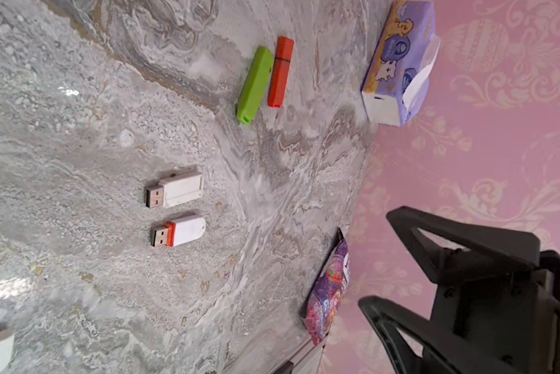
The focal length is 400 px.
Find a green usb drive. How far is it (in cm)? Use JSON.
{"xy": [256, 84], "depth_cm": 32.0}
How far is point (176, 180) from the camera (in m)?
0.274
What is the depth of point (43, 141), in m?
0.193
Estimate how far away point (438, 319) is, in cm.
25.3
